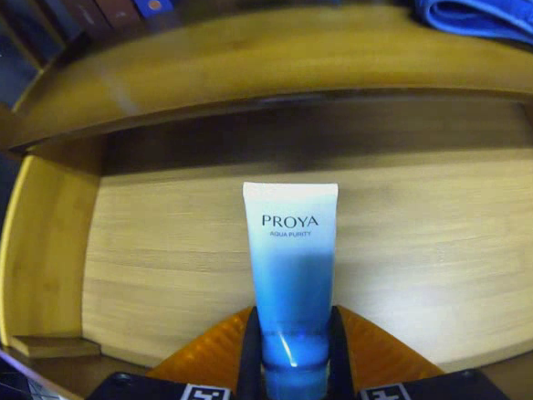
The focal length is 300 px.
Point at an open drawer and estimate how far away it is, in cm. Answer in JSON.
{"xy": [455, 236], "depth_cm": 22.0}
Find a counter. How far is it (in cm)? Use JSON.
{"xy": [273, 49], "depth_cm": 16.9}
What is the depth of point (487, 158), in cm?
24.2
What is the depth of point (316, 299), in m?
0.126
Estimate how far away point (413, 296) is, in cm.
20.6
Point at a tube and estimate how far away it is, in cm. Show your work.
Pixel: (289, 273)
Opposite edges: (255, 293), (333, 294)
Apparent size = sqrt((333 - 255)**2 + (294 - 293)**2) = 78 px
Physical size ~ 3.5 cm
Depth = focal length * physical size / apparent size = 300 * 3.5 / 78 = 13.5 cm
